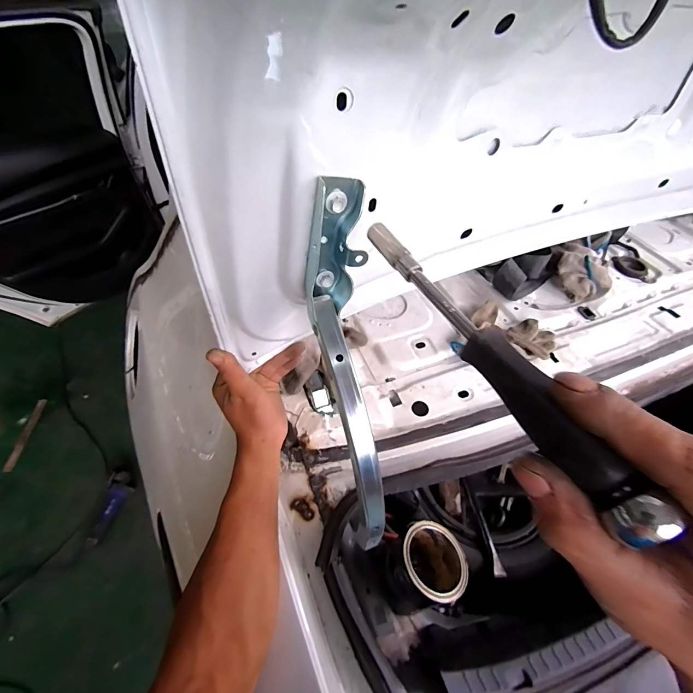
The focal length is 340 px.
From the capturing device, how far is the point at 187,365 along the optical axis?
1.715 ft

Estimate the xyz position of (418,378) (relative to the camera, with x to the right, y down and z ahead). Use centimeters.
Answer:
(10.9, 4.8, 51.9)

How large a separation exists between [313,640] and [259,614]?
0.090 meters

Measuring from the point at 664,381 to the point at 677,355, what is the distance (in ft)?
0.184

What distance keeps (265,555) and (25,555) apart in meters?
1.629

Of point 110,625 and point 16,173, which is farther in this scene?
point 110,625

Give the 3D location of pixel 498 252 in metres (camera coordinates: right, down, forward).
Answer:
(0.214, -0.133, 0.483)

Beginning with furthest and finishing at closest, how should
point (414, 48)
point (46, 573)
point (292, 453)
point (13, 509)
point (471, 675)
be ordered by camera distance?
1. point (13, 509)
2. point (46, 573)
3. point (471, 675)
4. point (292, 453)
5. point (414, 48)

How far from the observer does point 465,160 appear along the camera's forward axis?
0.341 meters

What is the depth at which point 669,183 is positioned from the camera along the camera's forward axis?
0.490 meters

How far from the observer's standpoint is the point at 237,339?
356mm

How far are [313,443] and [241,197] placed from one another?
0.312m

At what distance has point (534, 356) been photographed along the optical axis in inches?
21.48

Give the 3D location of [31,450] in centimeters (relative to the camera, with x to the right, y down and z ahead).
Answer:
(-142.1, 47.0, 154.5)

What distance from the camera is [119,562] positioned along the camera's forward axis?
1366 millimetres

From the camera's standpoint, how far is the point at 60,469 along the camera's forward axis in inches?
58.91

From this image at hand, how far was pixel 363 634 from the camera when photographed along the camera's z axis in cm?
38.1

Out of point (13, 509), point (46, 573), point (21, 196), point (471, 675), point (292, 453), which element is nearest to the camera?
point (292, 453)

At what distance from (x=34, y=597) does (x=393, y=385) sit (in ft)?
5.252

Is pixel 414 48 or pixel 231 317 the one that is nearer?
pixel 414 48

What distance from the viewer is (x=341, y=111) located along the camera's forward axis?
0.221 meters

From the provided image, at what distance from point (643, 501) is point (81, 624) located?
6.048 ft
